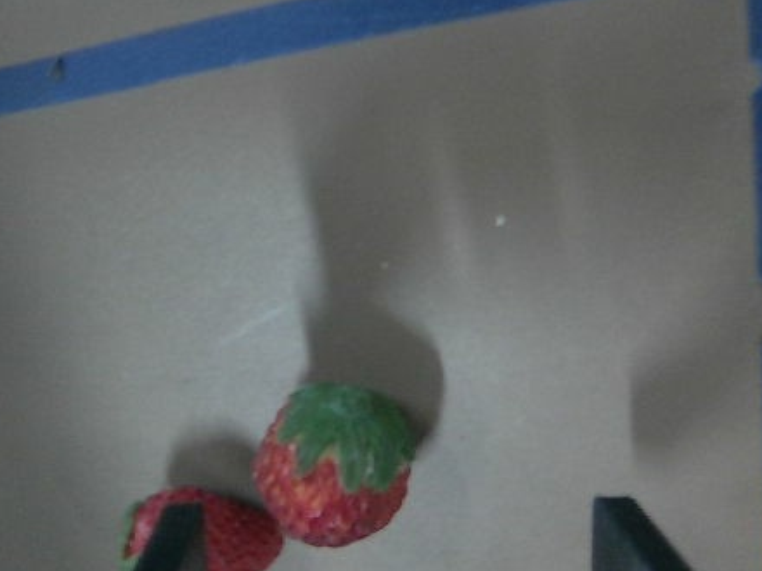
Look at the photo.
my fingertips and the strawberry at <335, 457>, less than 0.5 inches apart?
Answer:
no
